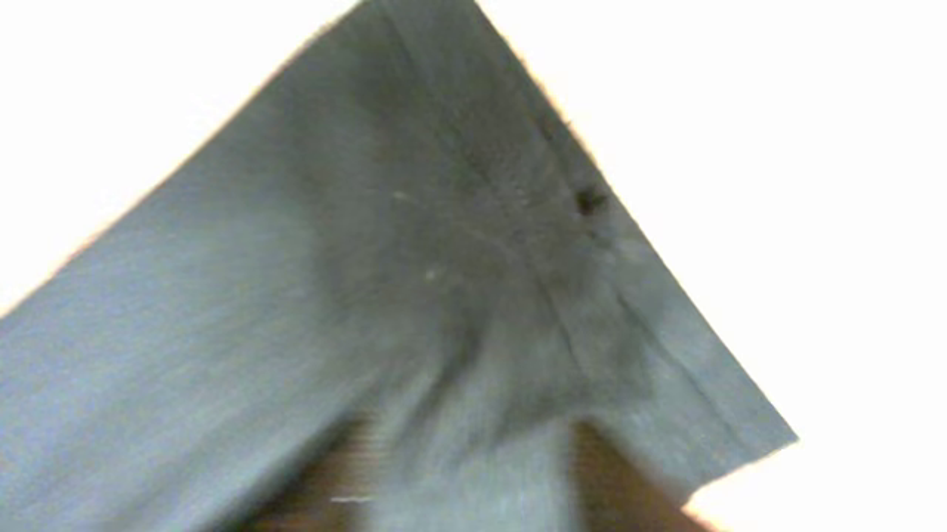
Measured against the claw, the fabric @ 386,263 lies left.
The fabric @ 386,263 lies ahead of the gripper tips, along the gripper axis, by 6.2 cm.
